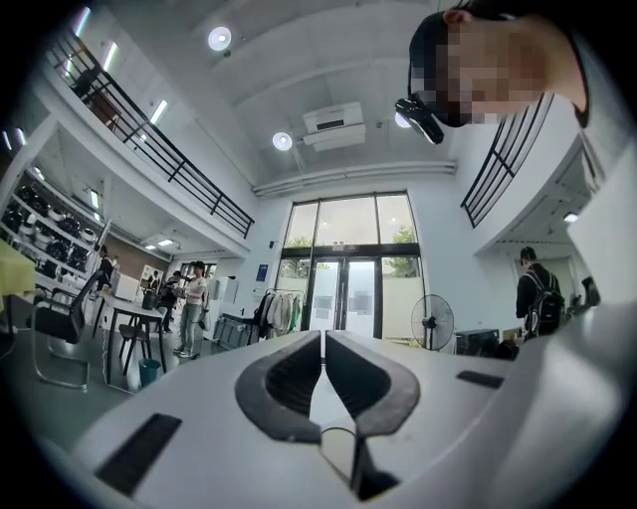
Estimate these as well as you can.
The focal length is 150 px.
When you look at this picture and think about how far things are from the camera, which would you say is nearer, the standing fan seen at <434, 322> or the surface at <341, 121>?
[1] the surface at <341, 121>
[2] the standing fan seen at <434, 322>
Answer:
2
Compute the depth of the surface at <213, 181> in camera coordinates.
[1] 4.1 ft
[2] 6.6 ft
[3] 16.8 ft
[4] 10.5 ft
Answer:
4
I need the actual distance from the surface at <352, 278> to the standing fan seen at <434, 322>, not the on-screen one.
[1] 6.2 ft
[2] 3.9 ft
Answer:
1
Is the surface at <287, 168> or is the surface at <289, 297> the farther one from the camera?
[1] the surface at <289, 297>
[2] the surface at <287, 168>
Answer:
2
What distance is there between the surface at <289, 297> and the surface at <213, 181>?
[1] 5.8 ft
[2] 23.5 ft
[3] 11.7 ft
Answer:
3
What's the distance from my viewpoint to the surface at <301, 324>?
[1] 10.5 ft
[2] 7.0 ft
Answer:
1
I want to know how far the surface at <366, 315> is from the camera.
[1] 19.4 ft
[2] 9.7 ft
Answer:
2
